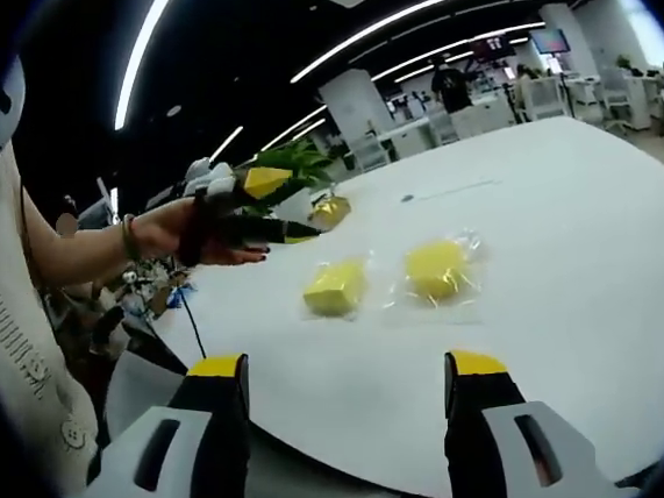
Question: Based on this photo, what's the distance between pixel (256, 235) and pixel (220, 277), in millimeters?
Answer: I get 832 millimeters.

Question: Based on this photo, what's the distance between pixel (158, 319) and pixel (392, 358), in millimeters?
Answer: I get 1307 millimeters.

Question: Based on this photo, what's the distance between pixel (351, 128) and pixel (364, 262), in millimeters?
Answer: I get 5271 millimeters.

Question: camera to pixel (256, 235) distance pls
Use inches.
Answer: Somewhere near 11.4 inches.

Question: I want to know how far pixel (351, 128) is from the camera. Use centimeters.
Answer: Roughly 498.1 centimeters.

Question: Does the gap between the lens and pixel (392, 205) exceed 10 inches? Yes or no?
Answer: Yes.

